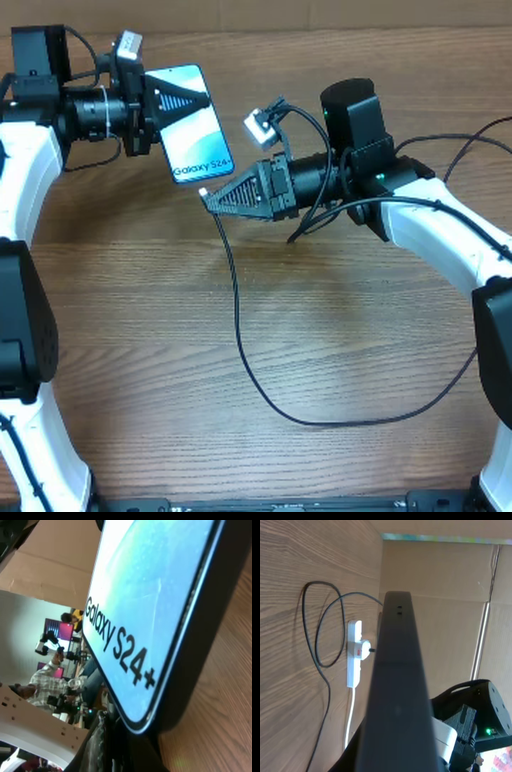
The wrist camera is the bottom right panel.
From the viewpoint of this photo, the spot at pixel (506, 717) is 0.250m away.
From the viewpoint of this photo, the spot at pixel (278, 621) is 0.339m away.
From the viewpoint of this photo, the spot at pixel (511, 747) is 1.005m away.
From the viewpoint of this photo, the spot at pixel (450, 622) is 0.937m away.
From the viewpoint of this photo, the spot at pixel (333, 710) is 0.603m away.
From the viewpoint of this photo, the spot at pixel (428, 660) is 0.984m away.
